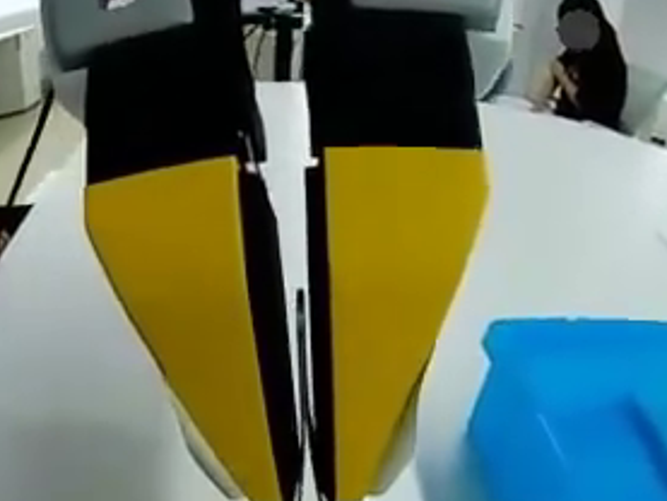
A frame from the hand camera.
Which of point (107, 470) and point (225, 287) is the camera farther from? Point (107, 470).
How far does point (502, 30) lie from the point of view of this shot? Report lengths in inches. 2.9 inches.
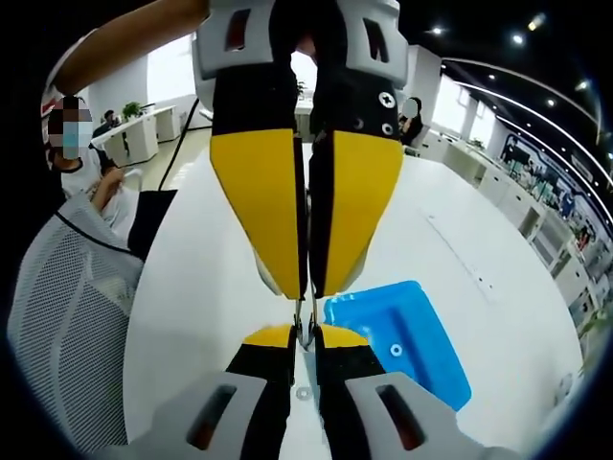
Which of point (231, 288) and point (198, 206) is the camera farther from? Point (198, 206).
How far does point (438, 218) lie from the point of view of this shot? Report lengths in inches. 17.3 inches.
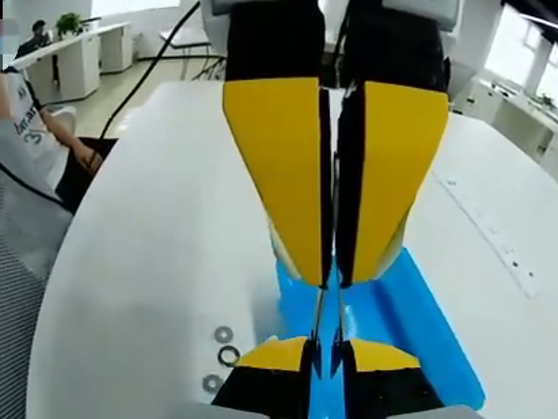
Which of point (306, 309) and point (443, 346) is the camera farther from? Point (306, 309).
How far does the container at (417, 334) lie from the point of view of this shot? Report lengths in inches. 8.3 inches.
